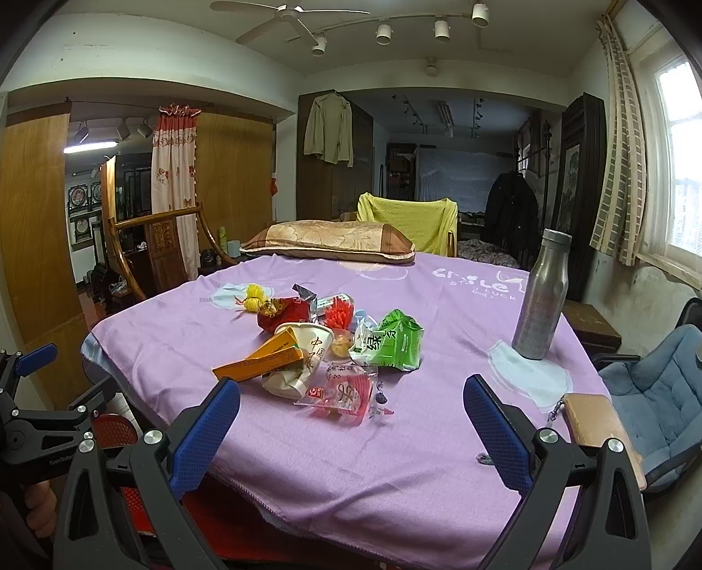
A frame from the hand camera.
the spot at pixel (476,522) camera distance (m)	0.14
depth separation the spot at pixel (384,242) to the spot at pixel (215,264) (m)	1.19
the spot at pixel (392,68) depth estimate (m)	2.07
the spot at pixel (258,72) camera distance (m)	1.82
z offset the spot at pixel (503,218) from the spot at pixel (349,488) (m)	2.11
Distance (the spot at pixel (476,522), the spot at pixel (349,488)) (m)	0.11
